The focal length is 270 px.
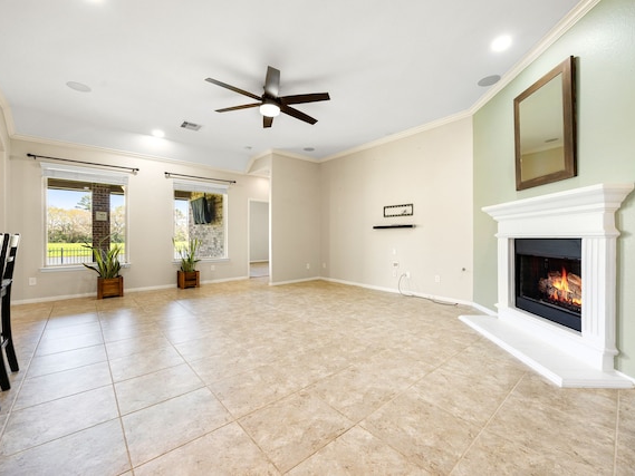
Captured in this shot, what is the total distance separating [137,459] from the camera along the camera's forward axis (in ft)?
4.35

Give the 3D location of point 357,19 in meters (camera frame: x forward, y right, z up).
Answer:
(2.35, 0.36, 1.93)

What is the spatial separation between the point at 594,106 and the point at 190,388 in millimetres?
3817

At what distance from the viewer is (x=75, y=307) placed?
4.24m

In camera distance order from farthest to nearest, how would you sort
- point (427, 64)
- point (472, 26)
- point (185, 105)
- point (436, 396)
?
point (185, 105), point (427, 64), point (472, 26), point (436, 396)

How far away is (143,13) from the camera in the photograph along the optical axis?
2340 mm

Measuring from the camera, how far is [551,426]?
1476 mm

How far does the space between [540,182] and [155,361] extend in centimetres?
399

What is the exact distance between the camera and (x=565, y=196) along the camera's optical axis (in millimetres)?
2141

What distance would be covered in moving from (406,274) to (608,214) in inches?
123

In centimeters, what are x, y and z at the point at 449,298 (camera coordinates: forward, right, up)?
(421, 212, -97)

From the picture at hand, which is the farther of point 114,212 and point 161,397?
point 114,212

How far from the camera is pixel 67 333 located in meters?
3.11

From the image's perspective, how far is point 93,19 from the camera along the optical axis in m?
2.40

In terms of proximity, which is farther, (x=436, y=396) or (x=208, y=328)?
(x=208, y=328)

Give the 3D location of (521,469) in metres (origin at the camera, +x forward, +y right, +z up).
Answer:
(1.20, 0.95, -1.07)

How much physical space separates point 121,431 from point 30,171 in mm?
5124

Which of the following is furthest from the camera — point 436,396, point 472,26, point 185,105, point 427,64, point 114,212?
point 114,212

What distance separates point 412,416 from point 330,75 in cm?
340

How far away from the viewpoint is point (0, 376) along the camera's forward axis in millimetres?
1914

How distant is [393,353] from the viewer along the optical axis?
2.44 metres

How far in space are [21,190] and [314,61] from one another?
16.6 ft

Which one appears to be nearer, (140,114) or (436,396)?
(436,396)
